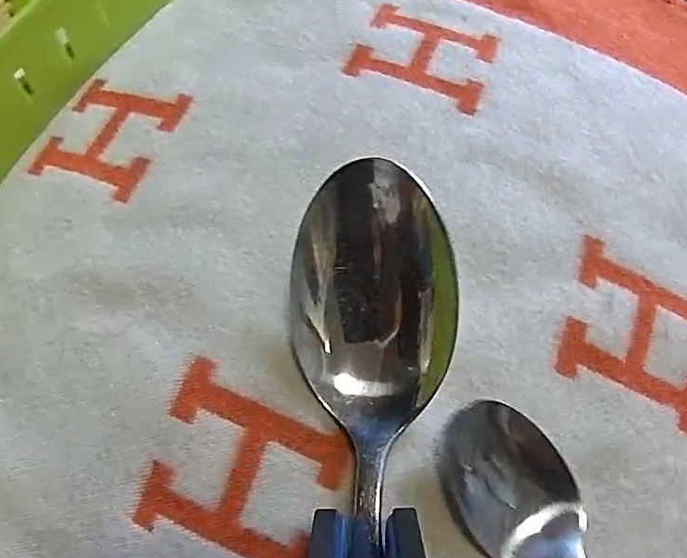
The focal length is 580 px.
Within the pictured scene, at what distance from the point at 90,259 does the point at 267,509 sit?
0.089 m

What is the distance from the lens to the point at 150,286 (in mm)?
154

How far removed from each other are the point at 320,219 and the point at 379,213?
0.014m

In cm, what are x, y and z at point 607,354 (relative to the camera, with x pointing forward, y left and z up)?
(14.3, -7.1, -1.8)

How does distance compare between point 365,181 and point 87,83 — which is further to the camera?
point 87,83

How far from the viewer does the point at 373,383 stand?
0.130 meters

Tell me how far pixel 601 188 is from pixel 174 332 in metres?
0.133

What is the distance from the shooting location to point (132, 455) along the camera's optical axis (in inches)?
5.26

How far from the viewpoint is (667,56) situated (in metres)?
0.199

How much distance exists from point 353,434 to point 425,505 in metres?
0.024

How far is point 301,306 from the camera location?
0.451 ft

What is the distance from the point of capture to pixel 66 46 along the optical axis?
0.172m

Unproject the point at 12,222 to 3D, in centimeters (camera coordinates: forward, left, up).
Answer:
(16.6, 10.7, 2.3)

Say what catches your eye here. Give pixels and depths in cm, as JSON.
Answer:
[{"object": "large steel spoon", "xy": [375, 283], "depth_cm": 13.2}, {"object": "cream cloth", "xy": [167, 236], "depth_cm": 16.1}, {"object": "smaller spoon", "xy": [509, 489], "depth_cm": 12.0}]

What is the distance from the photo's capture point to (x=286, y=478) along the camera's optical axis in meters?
0.131

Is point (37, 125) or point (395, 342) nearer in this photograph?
point (395, 342)

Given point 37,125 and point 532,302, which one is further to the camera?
point 37,125

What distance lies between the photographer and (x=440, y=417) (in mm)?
137
